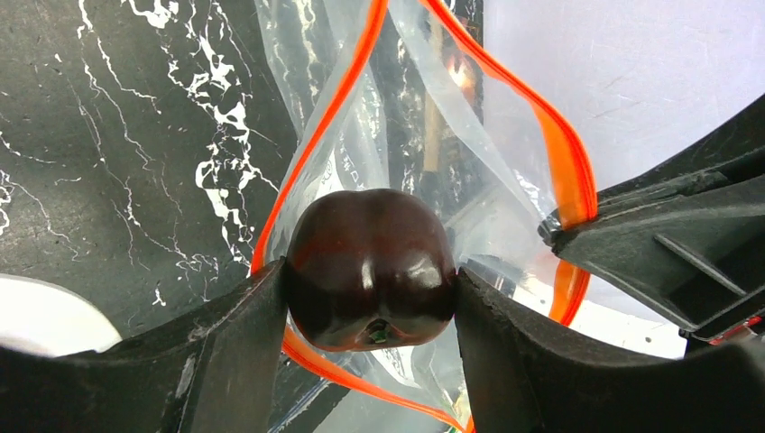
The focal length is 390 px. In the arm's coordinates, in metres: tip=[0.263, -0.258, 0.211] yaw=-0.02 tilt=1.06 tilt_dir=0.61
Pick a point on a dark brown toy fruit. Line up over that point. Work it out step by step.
Dark brown toy fruit: at (370, 257)
Where the gripper would land: (132, 193)
Gap right in the image ~ -0.020 m (measured parallel to the ground, though from here the point appears right of the landing spot)
Gap up in the image ~ 0.016 m (measured parallel to the ground, though from here the point appears below the landing spot)
Image right, in the arm's axes = (cos(yaw), sin(yaw)) = (cos(-0.02), sin(-0.02)) = (1.000, -0.020)
Image up, in the arm's axes = (-sin(yaw), cos(yaw)) = (0.020, 1.000)
Move = gap right * image right + gap up * image up = -0.020 * (1.000, -0.020) + 0.016 * (0.020, 1.000) = (-0.020, 0.016) m
Goal = tip + move = (0.263, -0.258) + (-0.020, 0.016) = (0.243, -0.242) m
Distance to move = sqrt((-0.020)**2 + 0.016**2) = 0.026 m
Lined up to begin with (within 0.02 m)? 0.026 >= 0.02, so no
